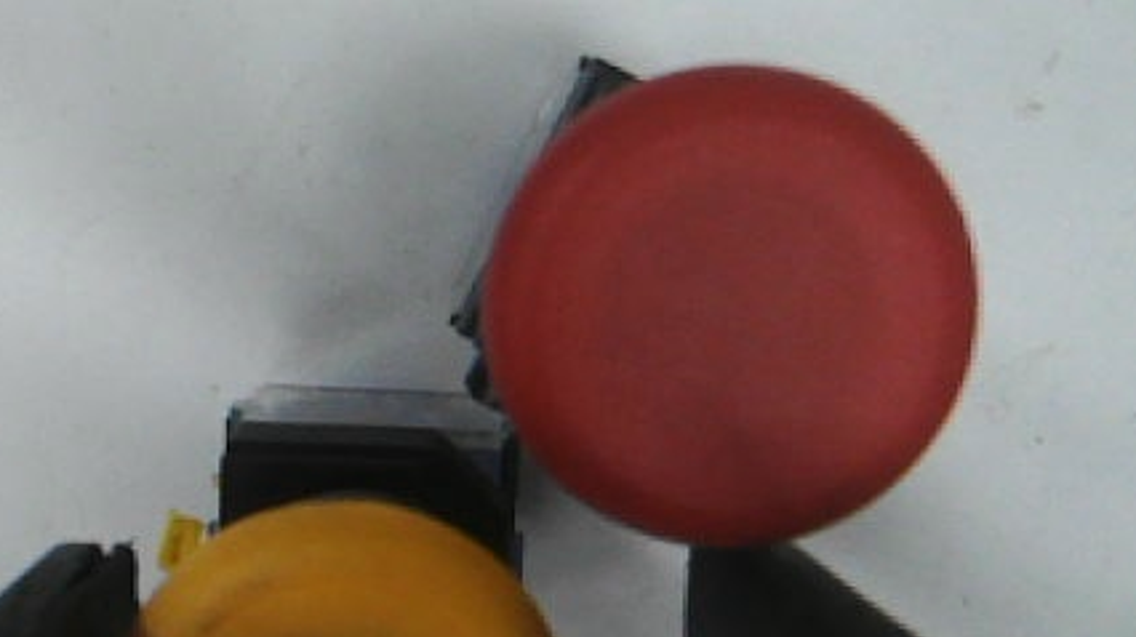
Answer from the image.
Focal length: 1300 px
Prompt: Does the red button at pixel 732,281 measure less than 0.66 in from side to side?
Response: no

